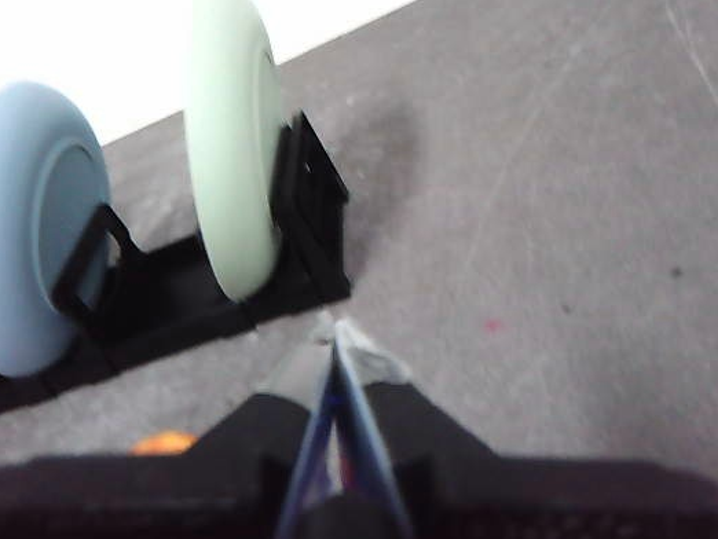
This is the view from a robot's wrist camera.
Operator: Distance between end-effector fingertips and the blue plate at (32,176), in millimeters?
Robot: 302mm
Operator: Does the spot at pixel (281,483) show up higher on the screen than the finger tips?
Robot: no
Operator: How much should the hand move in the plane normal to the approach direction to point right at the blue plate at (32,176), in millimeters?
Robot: 180mm left / 40mm down
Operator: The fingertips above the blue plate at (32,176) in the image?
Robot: no
